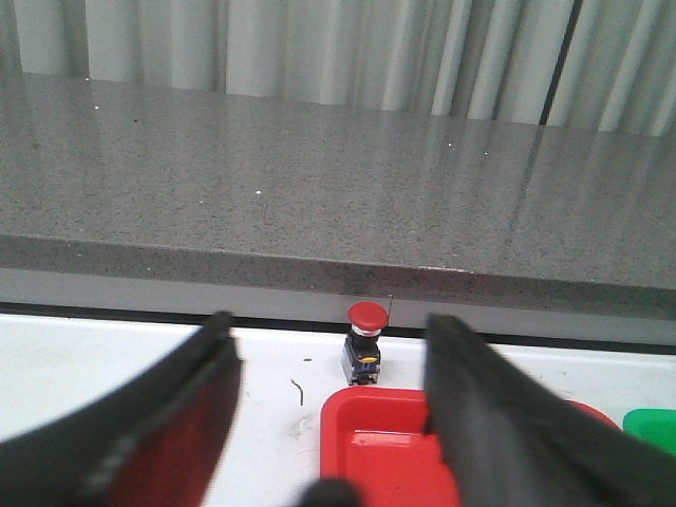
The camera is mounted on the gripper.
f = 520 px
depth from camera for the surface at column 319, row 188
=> approx. 70.1 centimetres
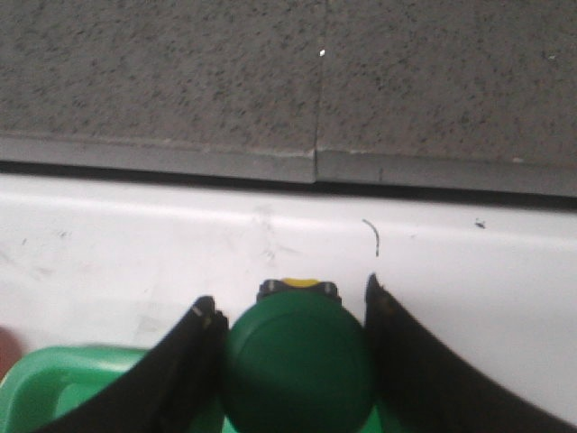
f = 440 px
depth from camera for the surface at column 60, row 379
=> approx. 26.6 centimetres
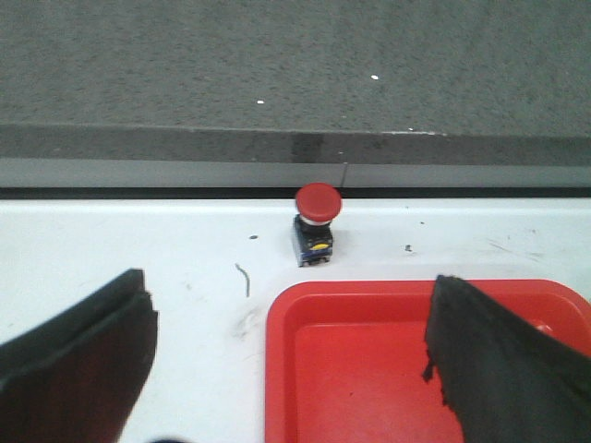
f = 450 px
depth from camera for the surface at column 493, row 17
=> approx. 54.0 centimetres
